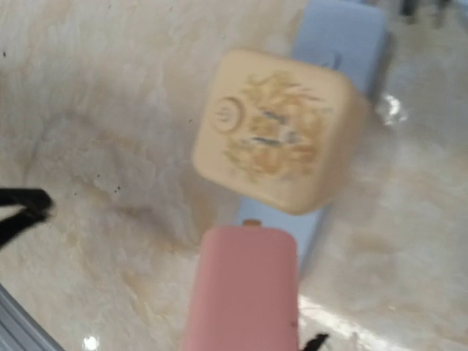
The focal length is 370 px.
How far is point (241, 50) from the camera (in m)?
0.145
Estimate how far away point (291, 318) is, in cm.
7.9
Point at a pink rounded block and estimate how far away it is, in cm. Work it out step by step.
Location: (244, 296)
Opposite edges: (194, 288), (297, 288)
Apparent span = 297 - 194 = 103 px
Actual span ≈ 2.5 cm
Depth = focal length · actual span / apparent span = 370 · 2.5 / 103 = 9.0 cm
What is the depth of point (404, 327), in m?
0.195
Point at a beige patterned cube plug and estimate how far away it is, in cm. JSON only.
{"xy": [283, 121], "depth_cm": 13.5}
